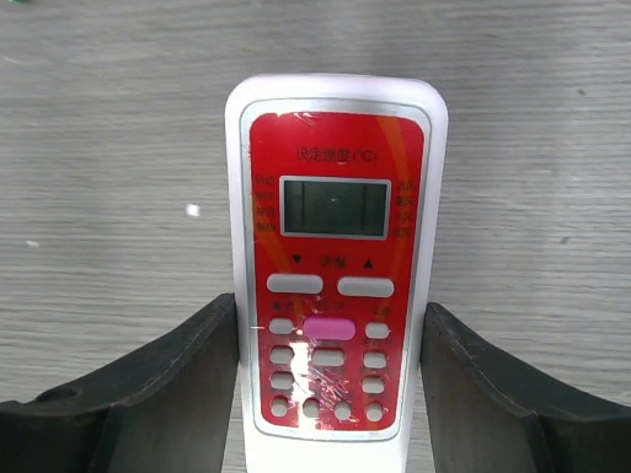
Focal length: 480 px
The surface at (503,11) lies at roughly 16.6cm from the camera.
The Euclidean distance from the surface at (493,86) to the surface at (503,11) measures 2.5cm.
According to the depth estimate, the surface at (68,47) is 19.9cm from the camera.
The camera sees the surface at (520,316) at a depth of 18.8cm.
